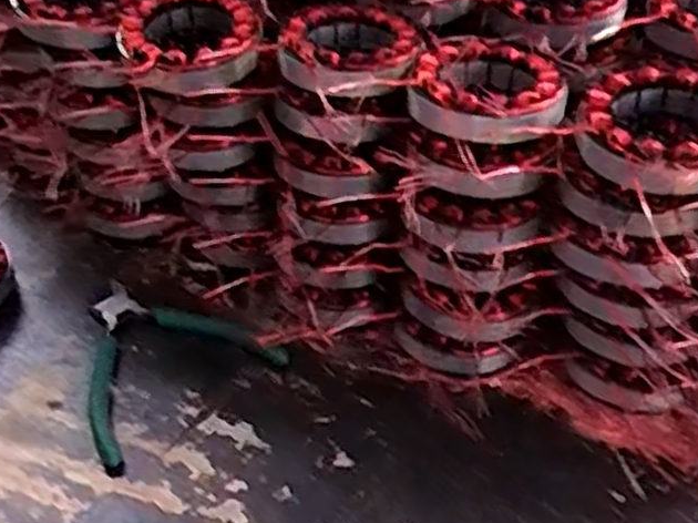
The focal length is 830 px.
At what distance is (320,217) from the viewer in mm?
518

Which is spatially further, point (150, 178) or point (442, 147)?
point (150, 178)

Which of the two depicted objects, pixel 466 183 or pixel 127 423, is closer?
pixel 466 183

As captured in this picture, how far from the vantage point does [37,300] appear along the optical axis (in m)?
0.604

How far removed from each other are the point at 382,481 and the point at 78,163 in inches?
11.72

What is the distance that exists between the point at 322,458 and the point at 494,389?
11.8 cm

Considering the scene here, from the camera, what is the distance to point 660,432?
506 mm

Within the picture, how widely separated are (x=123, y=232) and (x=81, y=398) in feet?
0.455

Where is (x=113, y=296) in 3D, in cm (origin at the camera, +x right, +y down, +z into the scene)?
(-16.8, 2.5, 58.9)

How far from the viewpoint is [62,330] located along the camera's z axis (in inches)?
22.56

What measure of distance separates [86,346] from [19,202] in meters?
0.154

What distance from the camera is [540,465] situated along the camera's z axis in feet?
1.595

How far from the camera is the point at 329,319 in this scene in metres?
0.552

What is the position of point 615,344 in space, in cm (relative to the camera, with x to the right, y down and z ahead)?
(15.4, 4.8, 48.4)

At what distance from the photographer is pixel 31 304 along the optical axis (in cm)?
60.1

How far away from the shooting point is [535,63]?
47.7 cm

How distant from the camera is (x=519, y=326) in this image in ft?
1.620

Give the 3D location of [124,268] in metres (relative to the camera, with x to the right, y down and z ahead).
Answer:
(-0.164, 0.005, 0.606)

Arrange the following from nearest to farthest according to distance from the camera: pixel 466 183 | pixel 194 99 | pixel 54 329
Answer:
pixel 466 183 → pixel 194 99 → pixel 54 329

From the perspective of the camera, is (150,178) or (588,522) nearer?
(588,522)

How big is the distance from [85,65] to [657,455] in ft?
1.411

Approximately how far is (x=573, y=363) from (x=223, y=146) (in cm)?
25.9

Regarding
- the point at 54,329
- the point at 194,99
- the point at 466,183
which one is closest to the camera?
the point at 466,183
